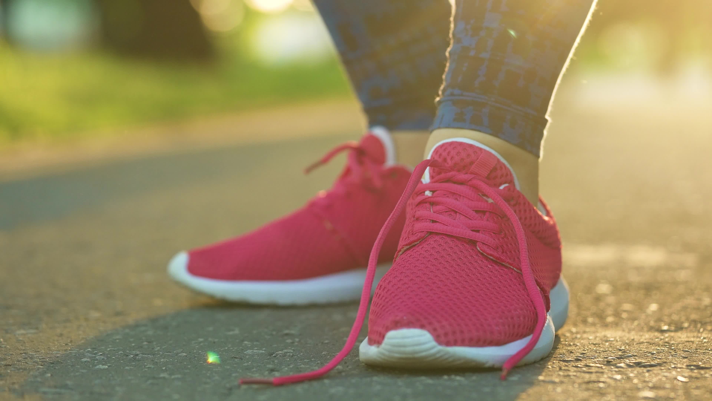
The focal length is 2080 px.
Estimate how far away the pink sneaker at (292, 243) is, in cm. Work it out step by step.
Edges: (170, 277), (387, 130)
Physical span across the line of sight ≈ 18.3 cm
Apparent span = √((387 − 170)² + (277 − 130)²) = 262 px
Distance = focal length × physical span ÷ apparent span = 2080 × 18.3 ÷ 262 = 145.3 cm
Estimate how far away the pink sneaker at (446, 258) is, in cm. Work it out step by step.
Edges: (467, 138), (265, 384)
Physical span across the line of sight ≈ 19.6 cm
Apparent span = √((467 − 265)² + (384 − 138)²) = 318 px
Distance = focal length × physical span ÷ apparent span = 2080 × 19.6 ÷ 318 = 128.2 cm
